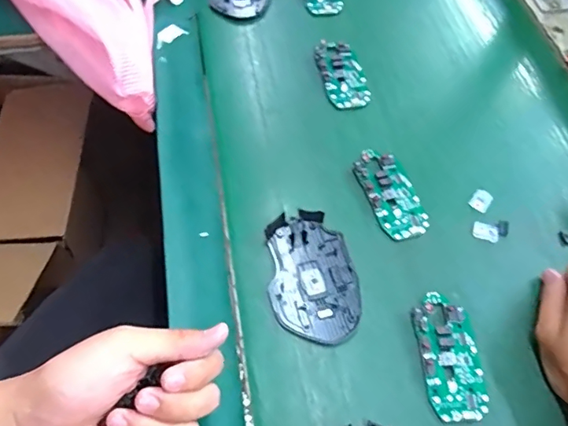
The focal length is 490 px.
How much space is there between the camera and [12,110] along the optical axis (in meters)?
0.95

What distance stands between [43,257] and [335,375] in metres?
0.57

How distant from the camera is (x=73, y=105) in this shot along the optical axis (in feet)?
3.10

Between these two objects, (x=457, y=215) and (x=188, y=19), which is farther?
(x=188, y=19)

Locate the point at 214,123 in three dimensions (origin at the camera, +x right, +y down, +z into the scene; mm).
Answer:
(-70, -90, 494)

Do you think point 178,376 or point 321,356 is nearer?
point 178,376

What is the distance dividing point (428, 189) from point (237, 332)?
22.7 centimetres

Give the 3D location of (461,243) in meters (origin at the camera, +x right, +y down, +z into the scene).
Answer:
(0.160, 0.027, 0.444)

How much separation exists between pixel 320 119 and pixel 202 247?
7.29 inches

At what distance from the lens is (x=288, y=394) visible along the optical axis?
1.231ft

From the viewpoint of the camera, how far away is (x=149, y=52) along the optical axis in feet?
1.76

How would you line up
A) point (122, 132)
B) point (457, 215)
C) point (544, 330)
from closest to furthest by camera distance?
point (544, 330) < point (457, 215) < point (122, 132)

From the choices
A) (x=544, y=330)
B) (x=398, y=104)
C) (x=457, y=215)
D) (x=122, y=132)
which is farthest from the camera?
(x=122, y=132)

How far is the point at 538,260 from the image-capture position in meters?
0.44

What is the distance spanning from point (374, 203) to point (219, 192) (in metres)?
0.14

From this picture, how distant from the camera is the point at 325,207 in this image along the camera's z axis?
45.1 cm

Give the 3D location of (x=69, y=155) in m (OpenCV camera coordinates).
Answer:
(-0.407, -0.110, 0.935)

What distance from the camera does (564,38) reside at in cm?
57.5

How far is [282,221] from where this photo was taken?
442 mm

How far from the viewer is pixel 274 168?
469mm

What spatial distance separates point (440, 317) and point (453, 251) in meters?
0.07

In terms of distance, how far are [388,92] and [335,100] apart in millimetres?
62
